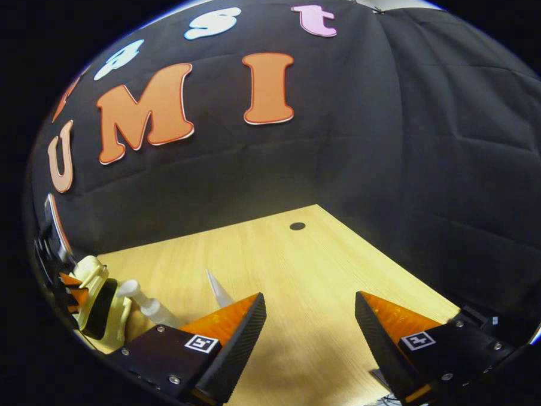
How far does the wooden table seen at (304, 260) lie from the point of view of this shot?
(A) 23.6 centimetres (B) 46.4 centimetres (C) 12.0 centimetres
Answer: (B)
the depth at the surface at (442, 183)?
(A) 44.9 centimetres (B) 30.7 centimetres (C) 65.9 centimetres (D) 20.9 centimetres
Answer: (A)
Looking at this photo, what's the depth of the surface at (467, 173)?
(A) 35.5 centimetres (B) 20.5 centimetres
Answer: (A)
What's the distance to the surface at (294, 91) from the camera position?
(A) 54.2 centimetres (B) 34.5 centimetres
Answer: (A)
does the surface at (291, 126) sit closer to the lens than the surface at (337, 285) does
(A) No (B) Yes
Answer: (A)
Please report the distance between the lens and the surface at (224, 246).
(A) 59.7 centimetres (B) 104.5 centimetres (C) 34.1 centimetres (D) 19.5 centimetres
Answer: (A)
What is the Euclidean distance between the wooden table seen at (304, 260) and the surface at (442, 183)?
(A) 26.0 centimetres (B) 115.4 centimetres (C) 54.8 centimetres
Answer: (C)
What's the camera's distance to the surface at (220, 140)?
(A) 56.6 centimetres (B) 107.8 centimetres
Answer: (A)
